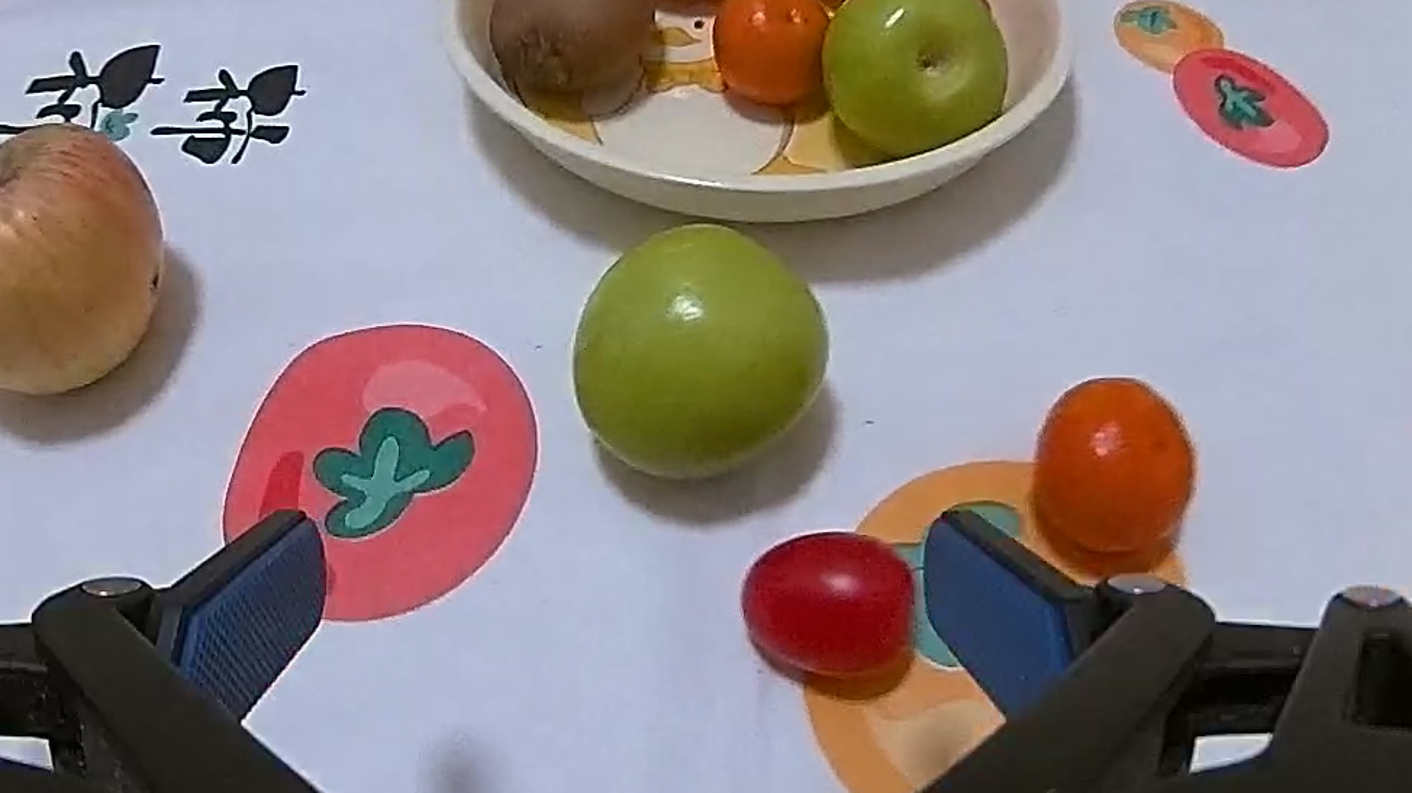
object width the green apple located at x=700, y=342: 54 mm
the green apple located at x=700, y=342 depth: 220 mm
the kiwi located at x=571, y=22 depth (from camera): 306 mm
